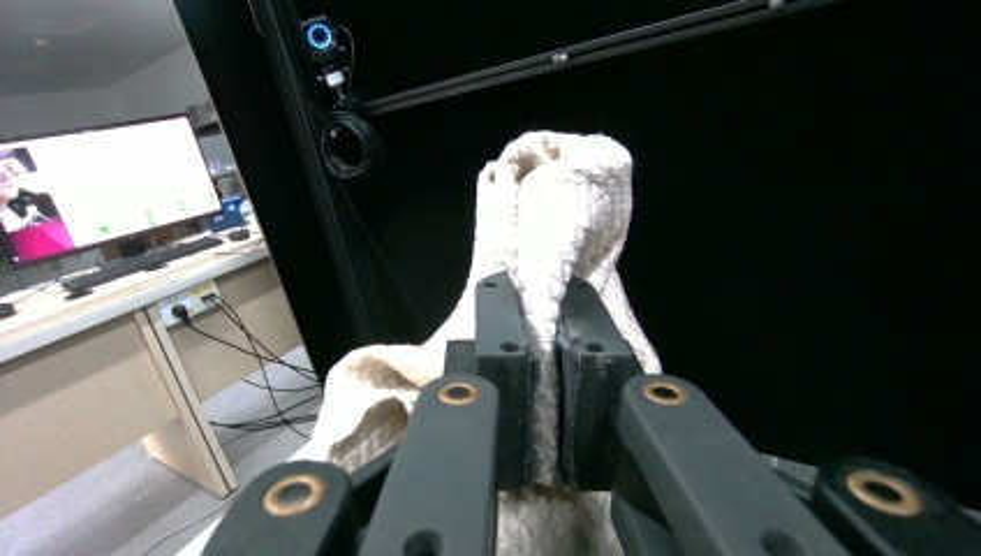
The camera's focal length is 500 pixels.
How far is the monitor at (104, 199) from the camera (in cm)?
151.4
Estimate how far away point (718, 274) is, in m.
0.976
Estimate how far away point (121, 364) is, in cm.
135.8
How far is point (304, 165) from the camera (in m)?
1.367
